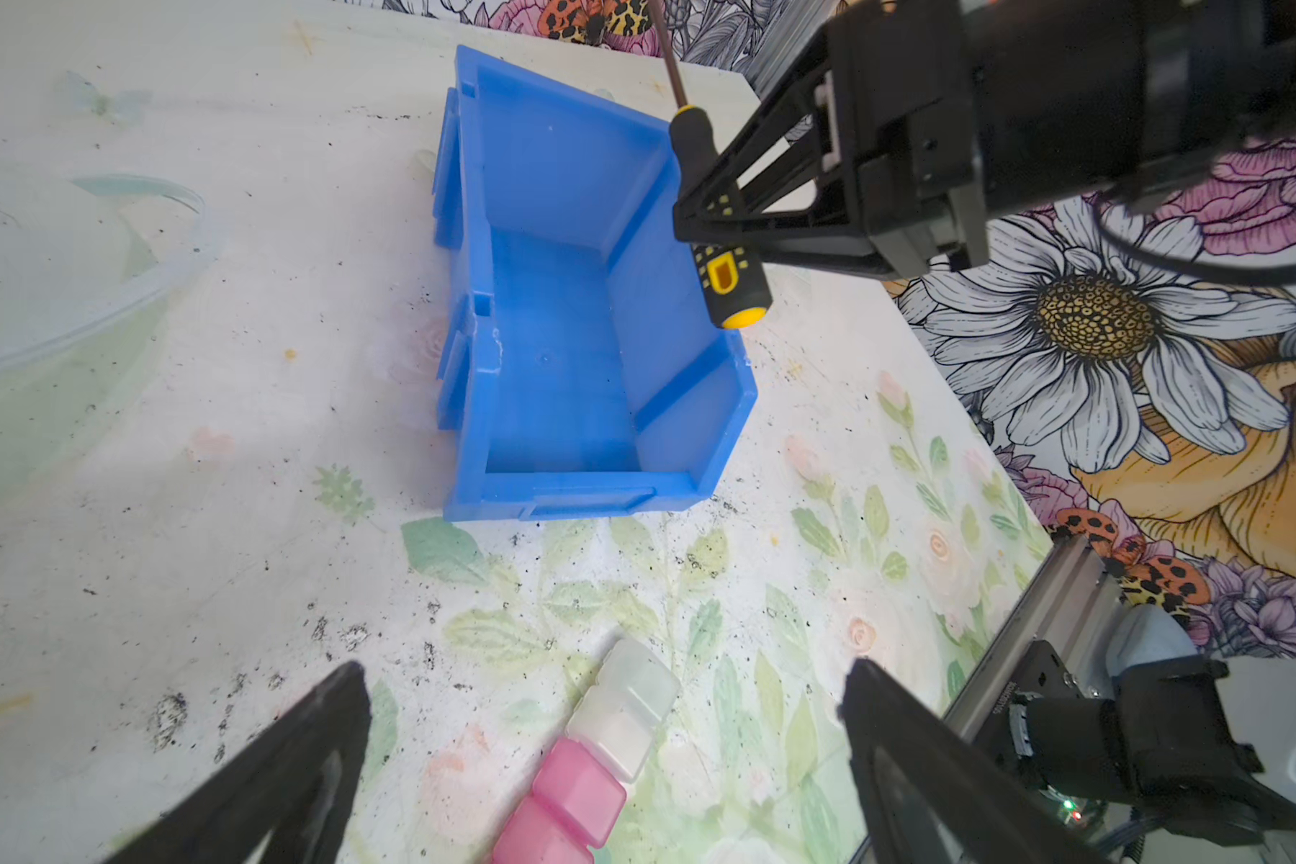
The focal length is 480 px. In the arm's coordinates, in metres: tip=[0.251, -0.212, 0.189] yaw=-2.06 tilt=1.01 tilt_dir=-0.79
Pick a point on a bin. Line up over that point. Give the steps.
Bin: pixel (577, 497)
Going straight down, the gripper lands at: (464, 690)
Offset right in the picture ≈ 0.038 m
Offset up in the picture ≈ 0.084 m
Picture right, in the arm's axes = (cos(yaw), sin(yaw)) = (cos(-2.06), sin(-2.06)) = (-0.470, -0.883)
Picture up, in the arm's axes = (-sin(yaw), cos(yaw)) = (0.883, -0.470)
Move = offset right × picture right + offset up × picture up = 0.038 × (-0.470, -0.883) + 0.084 × (0.883, -0.470) = (0.056, -0.073) m
Target = tip + move = (0.251, -0.212) + (0.056, -0.073) = (0.307, -0.285) m
Length of the move = √(0.056² + (-0.073)²) = 0.092 m
Lined up before the move (within 0.02 m)? 0.092 ≥ 0.02, so no
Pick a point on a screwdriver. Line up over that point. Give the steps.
Screwdriver: pixel (693, 146)
Going straight down, the gripper lands at: (464, 690)
Offset right in the picture ≈ 0.043 m
Offset up in the picture ≈ 0.194 m
Picture right, in the arm's axes = (cos(yaw), sin(yaw)) = (cos(-2.06), sin(-2.06)) = (-0.470, -0.883)
Picture up, in the arm's axes = (-sin(yaw), cos(yaw)) = (0.883, -0.470)
Move = offset right × picture right + offset up × picture up = 0.043 × (-0.470, -0.883) + 0.194 × (0.883, -0.470) = (0.151, -0.129) m
Target = tip + move = (0.251, -0.212) + (0.151, -0.129) = (0.402, -0.341) m
Length of the move = √(0.151² + (-0.129)²) = 0.199 m
Lined up before the move (within 0.02 m)? 0.199 ≥ 0.02, so no
